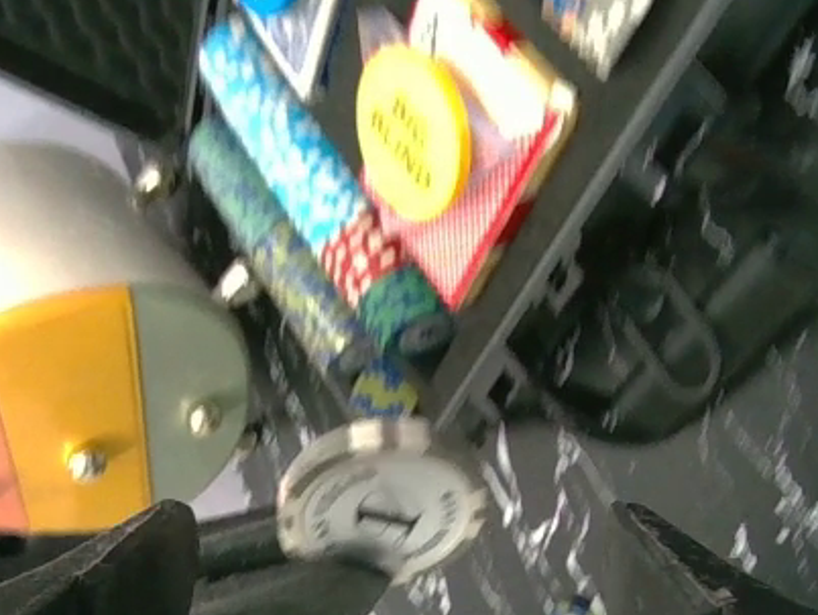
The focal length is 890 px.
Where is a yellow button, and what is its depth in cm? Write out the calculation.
Pixel: (412, 115)
Edges: (401, 44), (426, 218)
Apparent size = √((426 - 401)² + (218 - 44)²) = 176 px
Real size ≈ 5.1 cm
Distance = focal length · real size / apparent size = 890 · 5.1 / 176 = 25.8 cm
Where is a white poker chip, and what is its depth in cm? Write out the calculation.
Pixel: (383, 491)
Edges: (277, 499), (487, 499)
Apparent size = 487 - 277 = 210 px
Real size ≈ 3.9 cm
Distance = focal length · real size / apparent size = 890 · 3.9 / 210 = 16.5 cm
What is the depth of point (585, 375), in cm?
34.7
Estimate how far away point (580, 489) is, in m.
0.386
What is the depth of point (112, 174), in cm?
60.9
